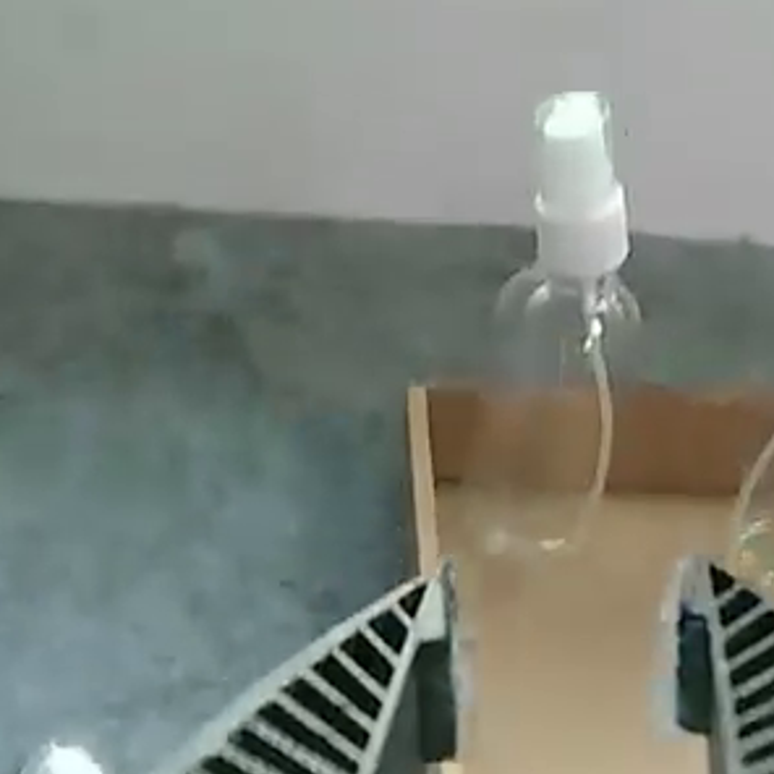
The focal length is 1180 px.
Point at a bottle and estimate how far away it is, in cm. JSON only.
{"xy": [568, 317], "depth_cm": 29.9}
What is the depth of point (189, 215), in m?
0.459
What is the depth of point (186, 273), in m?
0.432
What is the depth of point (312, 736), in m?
0.106
